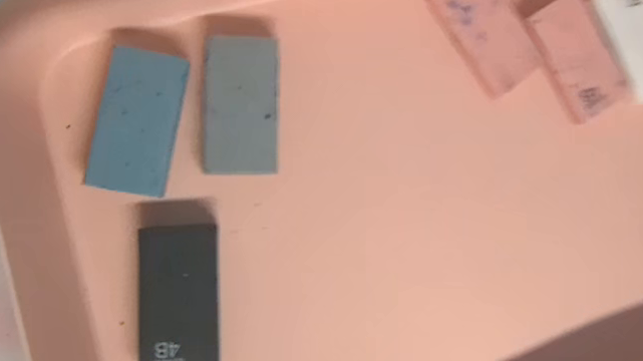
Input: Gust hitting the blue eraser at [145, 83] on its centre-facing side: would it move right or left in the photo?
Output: left
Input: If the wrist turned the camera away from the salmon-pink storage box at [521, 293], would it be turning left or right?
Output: left
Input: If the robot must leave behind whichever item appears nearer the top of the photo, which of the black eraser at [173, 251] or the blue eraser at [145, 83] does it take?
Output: the black eraser
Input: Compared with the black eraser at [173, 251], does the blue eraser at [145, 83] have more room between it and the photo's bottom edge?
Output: yes
